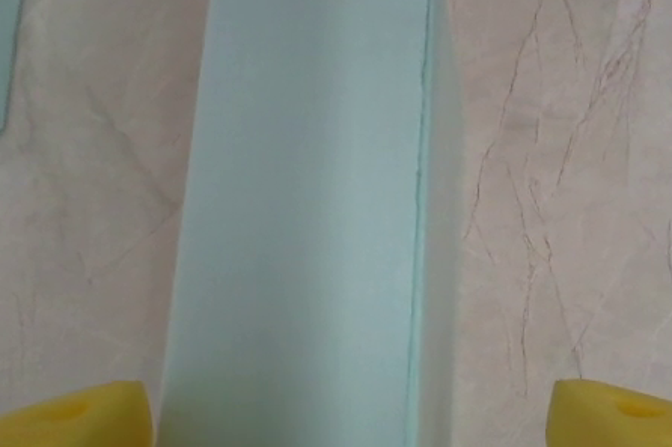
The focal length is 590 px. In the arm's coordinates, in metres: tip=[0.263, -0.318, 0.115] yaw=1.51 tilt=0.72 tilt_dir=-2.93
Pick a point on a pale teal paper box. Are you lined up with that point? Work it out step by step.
Pale teal paper box: at (303, 435)
Where the gripper would land if it went straight down: (349, 413)
Error right in the picture ≈ -0.005 m
Error up in the picture ≈ -0.002 m
Picture right, in the arm's axes = (cos(yaw), sin(yaw)) = (cos(1.51), sin(1.51)) = (0.061, 0.998)
Picture up, in the arm's axes = (-sin(yaw), cos(yaw)) = (-0.998, 0.061)
Move = error right · picture right + error up · picture up = -0.005 · (0.061, 0.998) + (-0.002) · (-0.998, 0.061) = (0.002, -0.005) m
Target = tip + move = (0.263, -0.318) + (0.002, -0.005) = (0.265, -0.323) m
Distance to move = √(0.002² + (-0.005)²) = 0.005 m
Lined up (within 0.02 m)? 0.005 < 0.02, so yes
